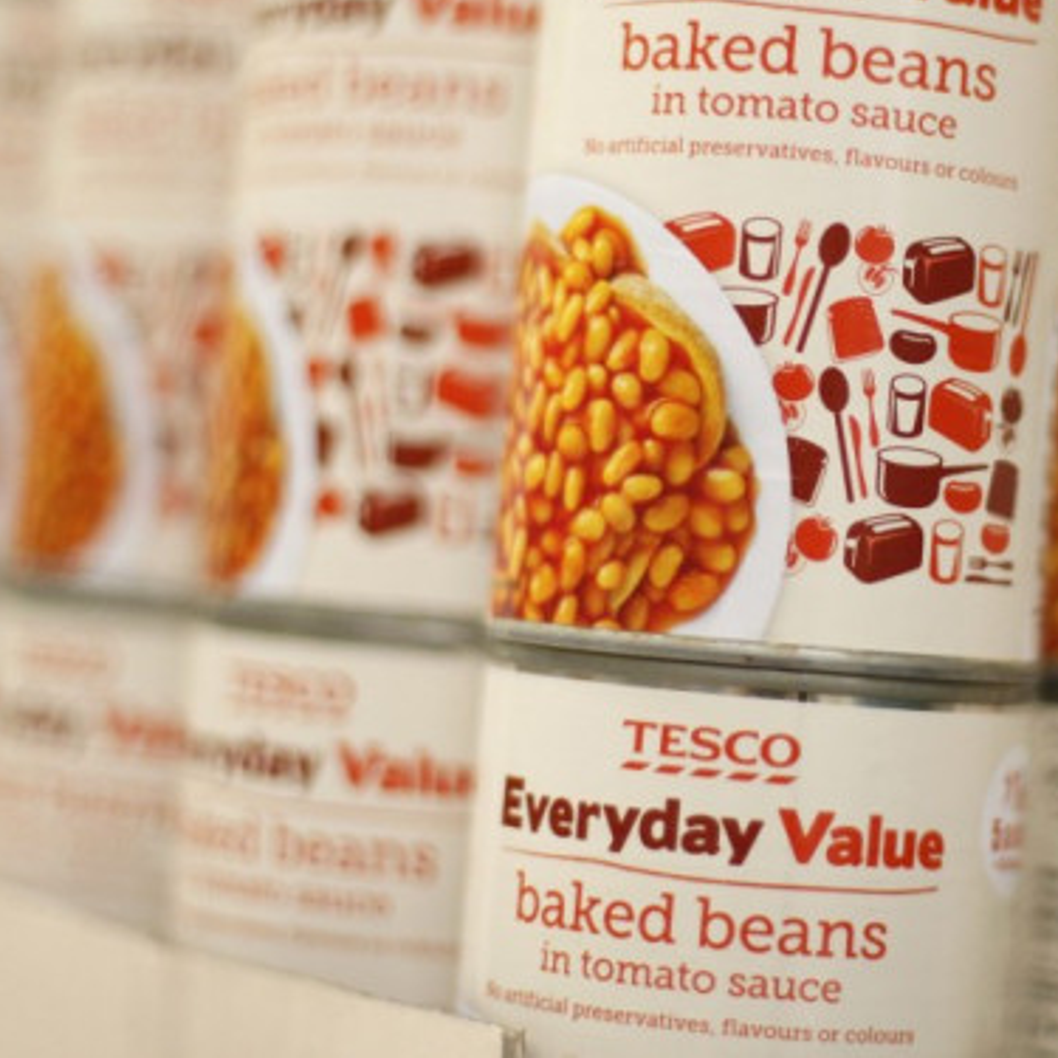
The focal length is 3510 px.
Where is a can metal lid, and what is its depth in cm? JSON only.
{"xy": [754, 670], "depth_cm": 46.6}
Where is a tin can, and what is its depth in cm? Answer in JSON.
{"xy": [791, 229], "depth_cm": 46.9}
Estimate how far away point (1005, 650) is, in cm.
48.0
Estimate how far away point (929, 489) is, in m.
0.472
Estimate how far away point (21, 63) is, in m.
0.655
